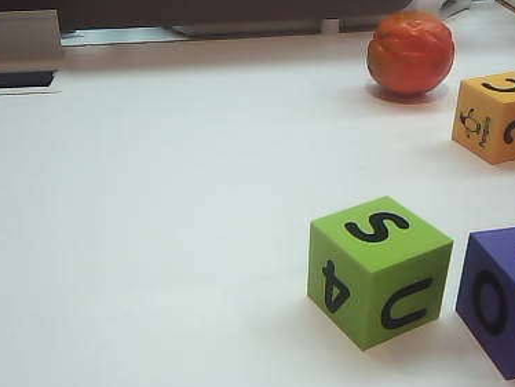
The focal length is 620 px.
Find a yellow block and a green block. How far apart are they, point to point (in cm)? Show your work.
Yellow block: pixel (503, 117), depth ≈ 45.4 cm
Green block: pixel (379, 270), depth ≈ 28.7 cm
Offset in the image plane ≈ 15.8 cm
Depth offset = 45.4 - 28.7 = 16.7 cm
Straight-line distance = √(offset in the image plane² + depth offset²) = √(15.8² + 16.7²) = 23.0 cm
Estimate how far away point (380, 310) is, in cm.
30.2
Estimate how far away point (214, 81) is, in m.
0.64
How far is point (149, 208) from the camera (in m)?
0.43
